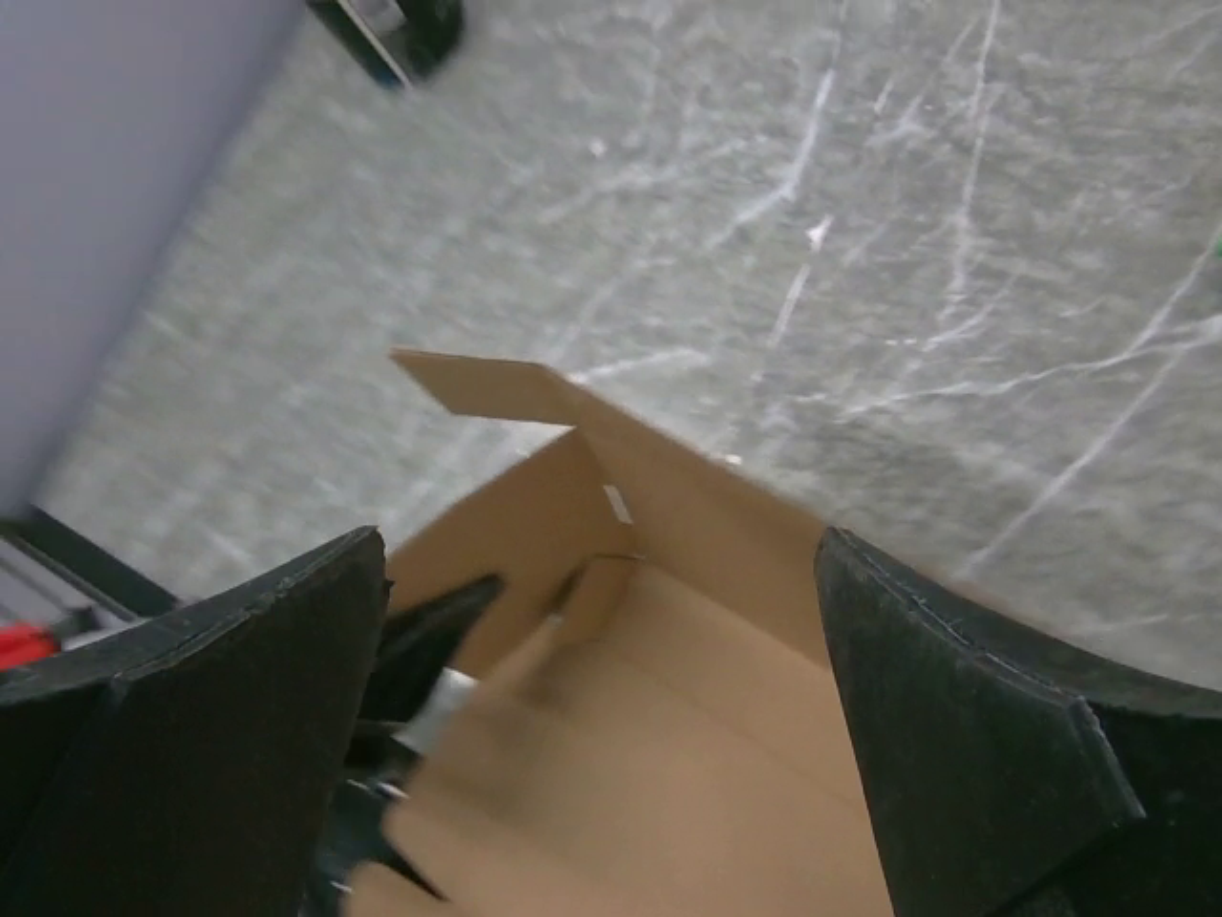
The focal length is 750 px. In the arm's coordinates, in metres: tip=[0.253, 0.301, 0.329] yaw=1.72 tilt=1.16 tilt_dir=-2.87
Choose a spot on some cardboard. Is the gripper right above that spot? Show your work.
Cardboard: pixel (646, 755)
Going straight down, the gripper lands at: (763, 618)
Gap right in the image ≈ -0.075 m
Gap up in the image ≈ -0.077 m
Image right, in the arm's axes = (cos(yaw), sin(yaw)) = (cos(1.72), sin(1.72)) = (-0.149, 0.989)
Image up, in the arm's axes = (-sin(yaw), cos(yaw)) = (-0.989, -0.149)
Move = gap right · image right + gap up · image up = -0.075 · (-0.149, 0.989) + (-0.077) · (-0.989, -0.149) = (0.087, -0.063) m
Target = tip + move = (0.253, 0.301) + (0.087, -0.063) = (0.340, 0.238) m
Length of the move = √(0.087² + (-0.063)²) = 0.107 m
Lined up (within 0.02 m)? 0.107 ≥ 0.02, so no
